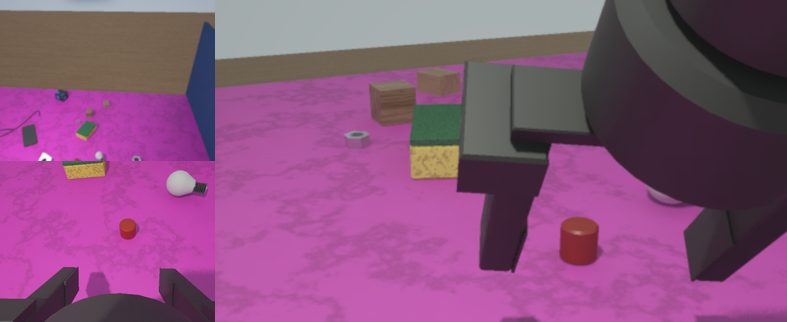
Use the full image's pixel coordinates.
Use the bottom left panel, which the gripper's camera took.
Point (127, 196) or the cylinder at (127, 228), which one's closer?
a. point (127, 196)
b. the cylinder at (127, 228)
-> b
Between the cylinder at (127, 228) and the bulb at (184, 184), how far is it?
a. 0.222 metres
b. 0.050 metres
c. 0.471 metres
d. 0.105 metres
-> d
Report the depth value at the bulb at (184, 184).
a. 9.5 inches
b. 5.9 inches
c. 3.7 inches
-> a
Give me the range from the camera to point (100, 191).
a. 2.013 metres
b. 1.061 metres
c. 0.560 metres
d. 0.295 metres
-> d
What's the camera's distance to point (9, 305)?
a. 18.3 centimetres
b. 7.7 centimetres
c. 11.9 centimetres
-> b
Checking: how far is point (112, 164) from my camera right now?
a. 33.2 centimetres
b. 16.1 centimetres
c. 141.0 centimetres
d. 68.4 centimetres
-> a
